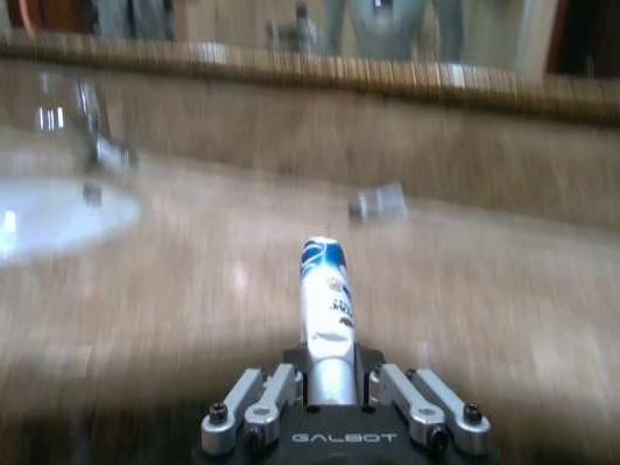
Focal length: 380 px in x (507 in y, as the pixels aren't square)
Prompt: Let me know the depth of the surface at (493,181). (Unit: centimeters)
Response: 62.7

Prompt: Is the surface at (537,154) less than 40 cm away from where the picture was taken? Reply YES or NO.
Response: NO

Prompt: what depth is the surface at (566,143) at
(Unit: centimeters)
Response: 58.6

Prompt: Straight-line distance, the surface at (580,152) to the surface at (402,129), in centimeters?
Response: 27.2

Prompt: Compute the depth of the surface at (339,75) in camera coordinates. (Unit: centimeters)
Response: 65.3

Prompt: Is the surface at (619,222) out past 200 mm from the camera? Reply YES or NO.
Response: YES

